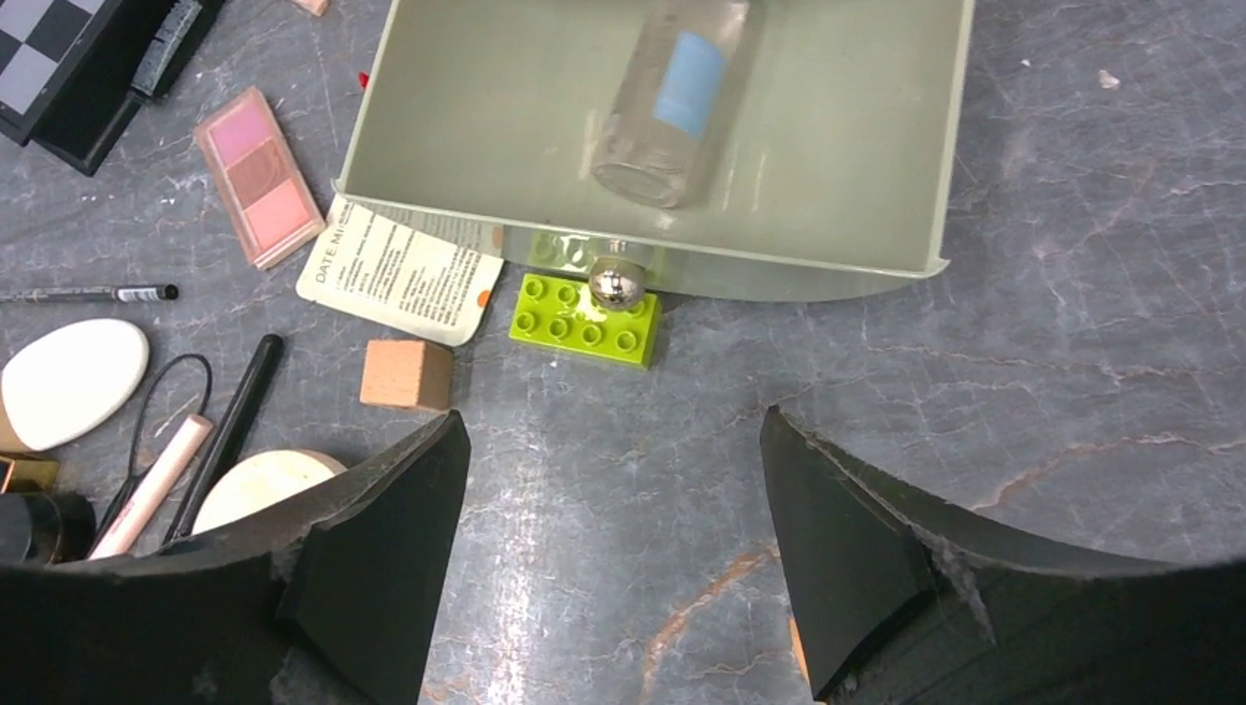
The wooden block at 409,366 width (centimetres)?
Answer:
About 3.8 cm.
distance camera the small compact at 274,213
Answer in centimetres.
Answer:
About 34.3 cm.
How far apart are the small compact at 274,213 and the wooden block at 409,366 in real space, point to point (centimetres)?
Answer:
About 13.5 cm.
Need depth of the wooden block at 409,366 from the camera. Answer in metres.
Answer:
About 0.287 m.
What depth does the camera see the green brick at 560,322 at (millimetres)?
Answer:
About 285 mm.
